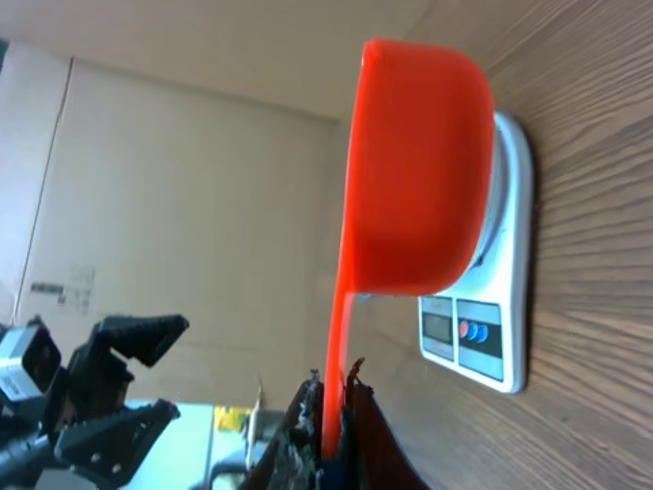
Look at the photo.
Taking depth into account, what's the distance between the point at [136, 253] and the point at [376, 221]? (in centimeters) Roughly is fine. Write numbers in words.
one hundred eleven centimetres
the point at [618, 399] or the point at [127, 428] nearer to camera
the point at [618, 399]
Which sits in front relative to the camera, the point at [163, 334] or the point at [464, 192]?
the point at [464, 192]
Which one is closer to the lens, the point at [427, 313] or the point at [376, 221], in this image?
the point at [376, 221]
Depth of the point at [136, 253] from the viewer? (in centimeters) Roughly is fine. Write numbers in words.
one hundred ten centimetres
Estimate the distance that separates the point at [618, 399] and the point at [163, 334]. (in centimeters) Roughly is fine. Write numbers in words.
thirty-seven centimetres
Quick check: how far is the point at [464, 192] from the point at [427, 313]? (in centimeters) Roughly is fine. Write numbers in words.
thirty-six centimetres
